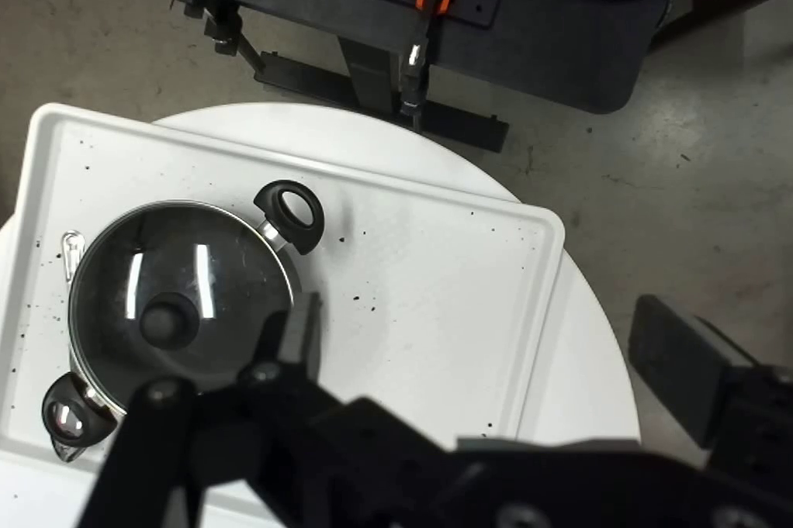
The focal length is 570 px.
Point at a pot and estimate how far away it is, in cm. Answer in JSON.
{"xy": [184, 274], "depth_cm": 71.5}
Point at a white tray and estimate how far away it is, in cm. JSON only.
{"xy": [432, 281], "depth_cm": 69.4}
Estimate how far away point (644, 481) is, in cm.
9.0
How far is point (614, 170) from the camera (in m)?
1.56
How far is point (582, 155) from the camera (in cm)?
157.0
